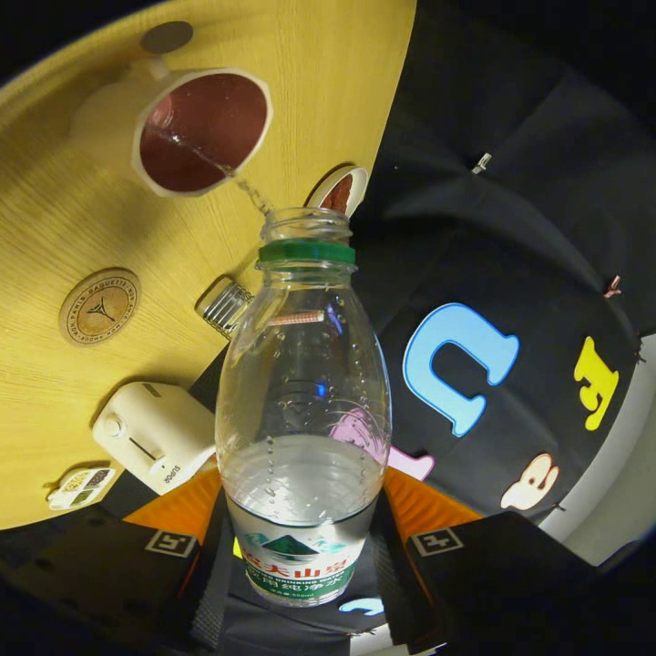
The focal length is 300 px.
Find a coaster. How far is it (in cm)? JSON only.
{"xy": [101, 306], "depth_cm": 24.3}
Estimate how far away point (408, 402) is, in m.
0.651
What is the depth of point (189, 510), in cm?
8.9
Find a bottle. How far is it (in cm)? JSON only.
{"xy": [302, 401], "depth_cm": 8.7}
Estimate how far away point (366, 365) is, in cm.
9.3
